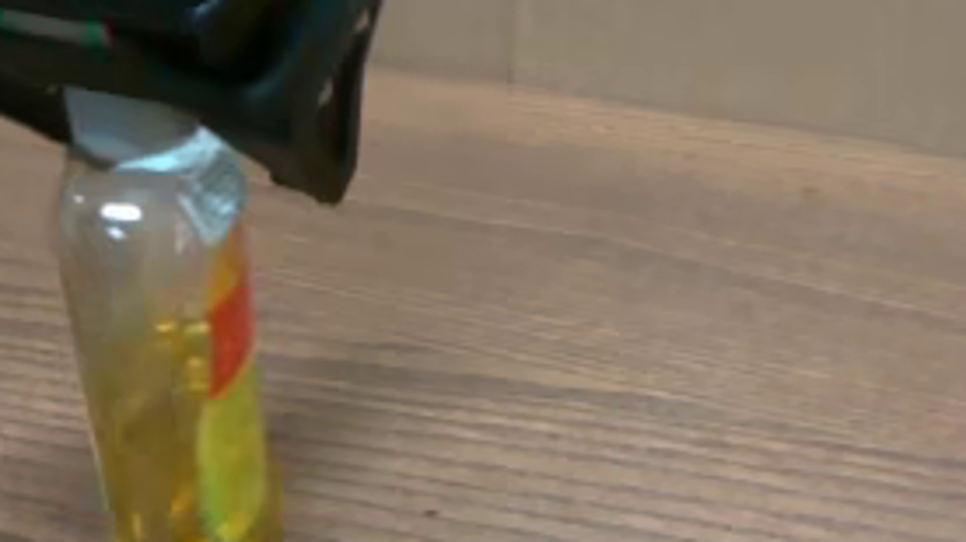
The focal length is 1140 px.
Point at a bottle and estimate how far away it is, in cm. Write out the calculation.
Pixel: (152, 260)
Endpoints: (80, 361), (250, 343)
Apparent size = sqrt((250 - 80)**2 + (361 - 343)**2) = 171 px
Physical size ~ 4.1 cm
Distance from the camera = focal length * physical size / apparent size = 1140 * 4.1 / 171 = 27.3 cm
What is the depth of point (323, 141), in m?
0.268
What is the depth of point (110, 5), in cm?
20.3
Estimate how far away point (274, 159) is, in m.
0.237
